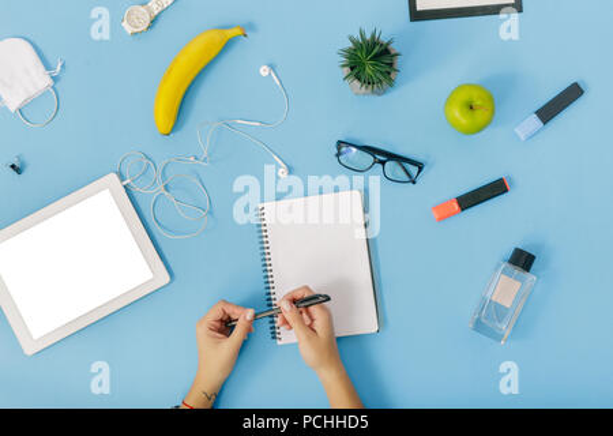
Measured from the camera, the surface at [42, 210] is 101.5 cm away.
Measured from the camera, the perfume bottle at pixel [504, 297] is 100.6 cm away.
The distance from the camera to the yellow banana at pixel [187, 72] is 100.2 cm.
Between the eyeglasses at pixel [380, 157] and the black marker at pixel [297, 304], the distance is 25.1 cm.
